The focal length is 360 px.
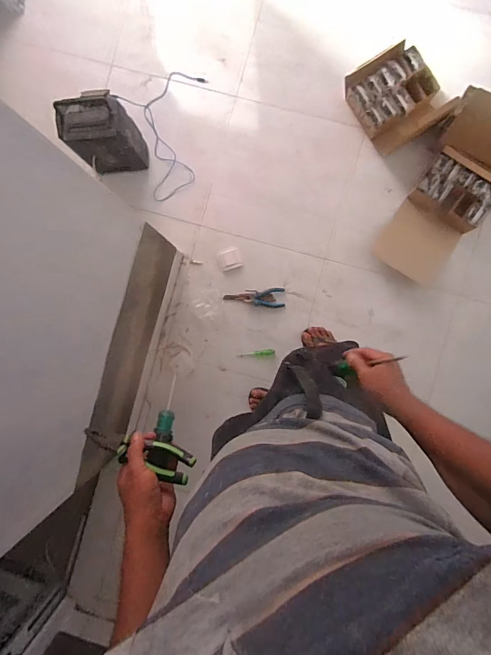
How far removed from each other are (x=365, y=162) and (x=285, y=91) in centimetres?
40.0

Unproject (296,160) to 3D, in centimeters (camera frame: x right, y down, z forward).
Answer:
(19.7, -64.0, 138.3)

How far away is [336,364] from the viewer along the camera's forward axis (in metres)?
0.660

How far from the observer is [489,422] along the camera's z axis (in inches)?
51.94

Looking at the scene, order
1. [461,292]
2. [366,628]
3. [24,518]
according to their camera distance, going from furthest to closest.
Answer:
[461,292] → [24,518] → [366,628]

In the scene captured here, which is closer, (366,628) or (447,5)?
(366,628)

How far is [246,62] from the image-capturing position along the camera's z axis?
1.362 metres

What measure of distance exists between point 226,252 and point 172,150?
437 mm

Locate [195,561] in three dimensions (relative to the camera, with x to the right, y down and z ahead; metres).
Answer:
(-0.045, 0.210, 0.323)

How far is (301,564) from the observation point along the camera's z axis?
22.7 centimetres

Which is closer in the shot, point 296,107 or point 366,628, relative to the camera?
point 366,628

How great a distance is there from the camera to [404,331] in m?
1.389

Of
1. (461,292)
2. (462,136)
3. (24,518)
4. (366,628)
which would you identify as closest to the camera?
(366,628)

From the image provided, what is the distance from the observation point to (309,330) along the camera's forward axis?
133.8 cm

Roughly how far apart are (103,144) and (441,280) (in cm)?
126.2

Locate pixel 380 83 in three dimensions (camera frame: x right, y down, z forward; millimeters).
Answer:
(472, -853, 1259)

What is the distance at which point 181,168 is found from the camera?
1373 millimetres

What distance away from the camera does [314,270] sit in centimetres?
134.6

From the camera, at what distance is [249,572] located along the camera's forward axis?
9.73 inches

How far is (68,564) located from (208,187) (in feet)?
5.137

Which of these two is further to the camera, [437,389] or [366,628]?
[437,389]

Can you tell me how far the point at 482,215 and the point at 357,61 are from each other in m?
0.706

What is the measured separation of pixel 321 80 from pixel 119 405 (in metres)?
1.347
